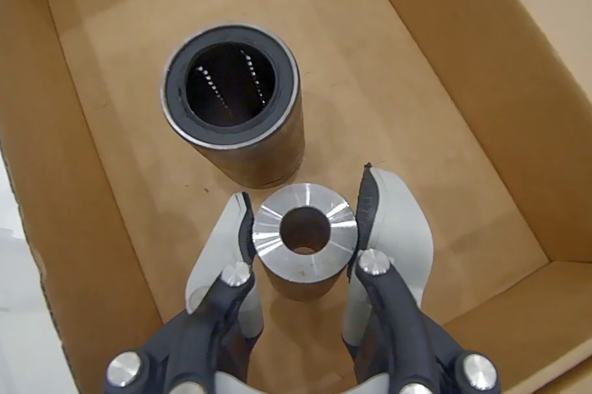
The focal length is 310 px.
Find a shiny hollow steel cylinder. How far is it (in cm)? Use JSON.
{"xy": [230, 92], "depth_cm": 13.0}
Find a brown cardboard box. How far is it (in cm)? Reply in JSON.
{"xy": [479, 44], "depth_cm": 14.4}
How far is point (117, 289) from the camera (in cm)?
13.8
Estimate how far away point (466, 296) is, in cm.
16.1
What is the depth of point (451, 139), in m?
0.175
